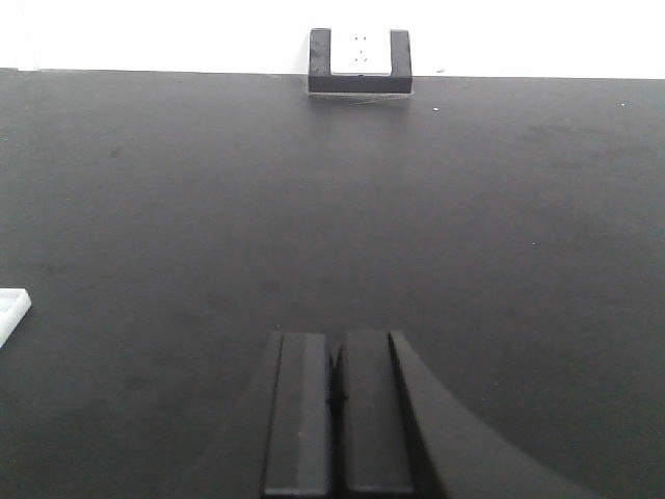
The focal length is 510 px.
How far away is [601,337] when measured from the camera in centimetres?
33.6

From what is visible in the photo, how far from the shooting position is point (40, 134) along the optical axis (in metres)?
0.590

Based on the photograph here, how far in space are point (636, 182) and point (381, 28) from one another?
0.427m

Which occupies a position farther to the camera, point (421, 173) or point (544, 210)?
point (421, 173)

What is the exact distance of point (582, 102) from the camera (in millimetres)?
718

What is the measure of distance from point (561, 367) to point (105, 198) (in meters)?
0.398

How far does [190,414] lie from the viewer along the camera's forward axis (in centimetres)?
28.0

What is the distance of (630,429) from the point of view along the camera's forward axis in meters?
0.278

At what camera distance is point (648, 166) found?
55.1cm

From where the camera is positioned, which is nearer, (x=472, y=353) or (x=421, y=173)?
(x=472, y=353)

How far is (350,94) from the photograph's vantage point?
736 millimetres

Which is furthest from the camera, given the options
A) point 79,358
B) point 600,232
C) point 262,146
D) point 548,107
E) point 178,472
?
point 548,107

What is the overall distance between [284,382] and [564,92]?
78.2 centimetres

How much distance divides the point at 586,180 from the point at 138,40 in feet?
2.159

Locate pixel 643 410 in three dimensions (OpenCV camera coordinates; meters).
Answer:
(0.172, 0.099, 0.289)

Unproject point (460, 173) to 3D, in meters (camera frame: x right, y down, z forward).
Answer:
(0.131, -0.061, 0.531)

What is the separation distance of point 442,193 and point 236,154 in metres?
0.225

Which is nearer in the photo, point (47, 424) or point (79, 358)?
point (47, 424)

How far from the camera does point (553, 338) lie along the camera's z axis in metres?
0.334

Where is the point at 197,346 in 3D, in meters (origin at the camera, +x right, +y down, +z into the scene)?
(-0.084, 0.071, 0.321)

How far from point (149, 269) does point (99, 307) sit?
1.85 inches

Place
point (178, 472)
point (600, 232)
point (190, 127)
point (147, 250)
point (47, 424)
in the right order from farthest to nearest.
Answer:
point (190, 127), point (600, 232), point (147, 250), point (47, 424), point (178, 472)

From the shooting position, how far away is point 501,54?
2.635 feet
